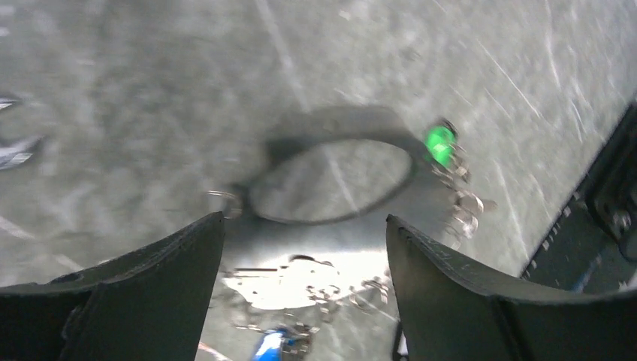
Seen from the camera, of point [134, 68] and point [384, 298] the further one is point [384, 298].
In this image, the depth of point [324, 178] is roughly 20.8 centimeters.
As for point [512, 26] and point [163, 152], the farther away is point [512, 26].
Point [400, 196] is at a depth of 22.9 centimeters.
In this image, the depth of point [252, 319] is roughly 19.9 centimeters.
